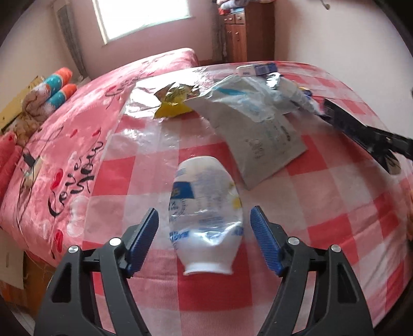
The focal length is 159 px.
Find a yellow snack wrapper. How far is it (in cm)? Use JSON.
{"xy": [173, 103], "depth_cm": 20.7}
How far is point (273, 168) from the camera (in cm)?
14.6
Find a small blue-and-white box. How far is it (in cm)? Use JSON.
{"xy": [257, 69], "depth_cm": 24.3}
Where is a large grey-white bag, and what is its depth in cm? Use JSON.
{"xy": [261, 132], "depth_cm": 14.3}
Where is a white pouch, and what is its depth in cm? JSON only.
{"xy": [204, 220], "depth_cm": 10.5}
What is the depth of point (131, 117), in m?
0.242
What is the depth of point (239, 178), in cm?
15.1
